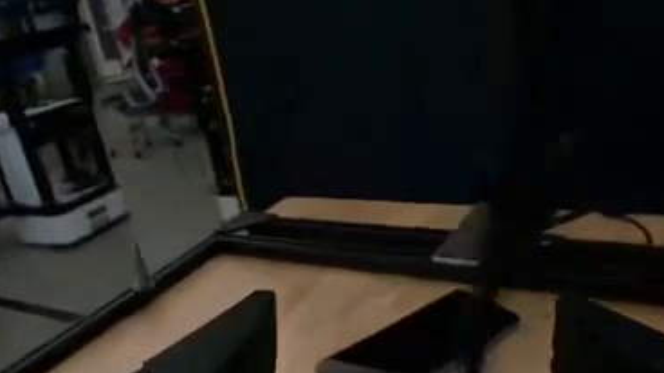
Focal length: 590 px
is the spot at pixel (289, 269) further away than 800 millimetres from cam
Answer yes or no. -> no
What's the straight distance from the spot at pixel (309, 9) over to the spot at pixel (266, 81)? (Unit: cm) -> 24.8
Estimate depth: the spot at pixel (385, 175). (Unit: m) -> 1.384
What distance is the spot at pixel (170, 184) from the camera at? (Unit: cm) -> 444.3
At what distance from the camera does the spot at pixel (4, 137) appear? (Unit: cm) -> 353.1
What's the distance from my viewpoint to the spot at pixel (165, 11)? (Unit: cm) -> 316.1
